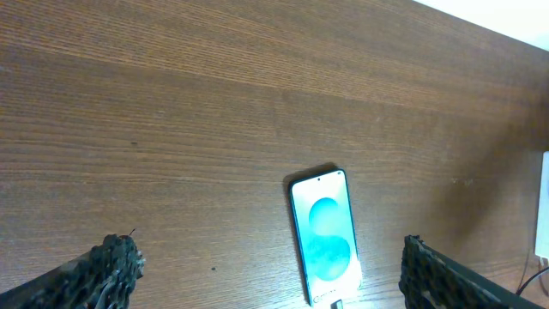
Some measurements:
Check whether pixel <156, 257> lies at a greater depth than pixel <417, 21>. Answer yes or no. No.
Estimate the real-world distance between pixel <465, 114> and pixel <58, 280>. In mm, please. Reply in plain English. Pixel <465, 114> and pixel <58, 280> sit about 520 millimetres from each other.
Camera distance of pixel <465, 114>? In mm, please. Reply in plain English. The depth of pixel <465, 114> is 436 millimetres.
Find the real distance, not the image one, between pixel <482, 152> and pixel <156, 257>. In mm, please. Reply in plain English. The real-world distance between pixel <482, 152> and pixel <156, 257> is approximately 507 millimetres.
